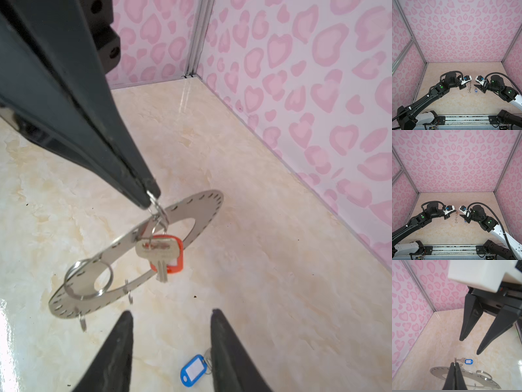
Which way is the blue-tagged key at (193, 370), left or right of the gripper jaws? Right, as far as I can tell.
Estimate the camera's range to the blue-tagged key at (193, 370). That's 308 millimetres.
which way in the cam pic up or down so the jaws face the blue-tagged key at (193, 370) That's a move down.
